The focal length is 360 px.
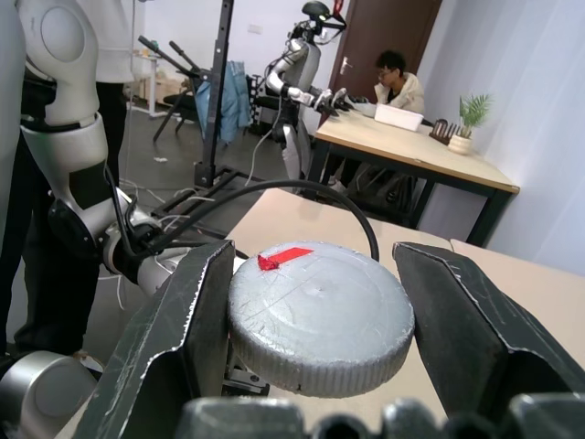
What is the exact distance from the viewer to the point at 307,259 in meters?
0.095

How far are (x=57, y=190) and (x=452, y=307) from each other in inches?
13.94

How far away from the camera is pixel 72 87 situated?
28.8 centimetres

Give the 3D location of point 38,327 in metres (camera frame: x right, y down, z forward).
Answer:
(-0.629, 0.273, 0.895)

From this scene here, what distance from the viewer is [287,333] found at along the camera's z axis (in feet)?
0.244

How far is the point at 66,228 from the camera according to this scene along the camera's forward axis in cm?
32.7

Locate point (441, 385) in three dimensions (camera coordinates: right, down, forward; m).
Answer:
(0.033, 0.035, 0.076)

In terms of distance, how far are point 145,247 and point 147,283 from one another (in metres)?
0.033

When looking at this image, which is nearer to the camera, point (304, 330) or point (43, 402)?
point (304, 330)

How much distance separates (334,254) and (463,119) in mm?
1522

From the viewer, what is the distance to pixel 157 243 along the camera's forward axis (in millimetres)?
314

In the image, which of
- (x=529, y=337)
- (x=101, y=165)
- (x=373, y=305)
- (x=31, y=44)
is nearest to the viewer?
(x=529, y=337)

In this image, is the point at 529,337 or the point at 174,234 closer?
the point at 529,337

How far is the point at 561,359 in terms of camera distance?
59 millimetres

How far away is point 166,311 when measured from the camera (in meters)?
0.065

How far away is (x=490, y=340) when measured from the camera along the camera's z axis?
6.2 cm

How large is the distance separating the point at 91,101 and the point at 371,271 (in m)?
0.312

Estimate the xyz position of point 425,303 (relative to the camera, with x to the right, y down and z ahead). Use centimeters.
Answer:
(3.1, 1.9, 8.2)

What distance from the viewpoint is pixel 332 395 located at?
7.0cm

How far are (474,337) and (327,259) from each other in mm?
40

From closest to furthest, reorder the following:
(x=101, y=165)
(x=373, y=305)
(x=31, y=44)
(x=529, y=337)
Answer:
1. (x=529, y=337)
2. (x=373, y=305)
3. (x=31, y=44)
4. (x=101, y=165)

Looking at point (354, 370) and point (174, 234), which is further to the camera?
point (174, 234)

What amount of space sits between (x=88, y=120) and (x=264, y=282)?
299 millimetres
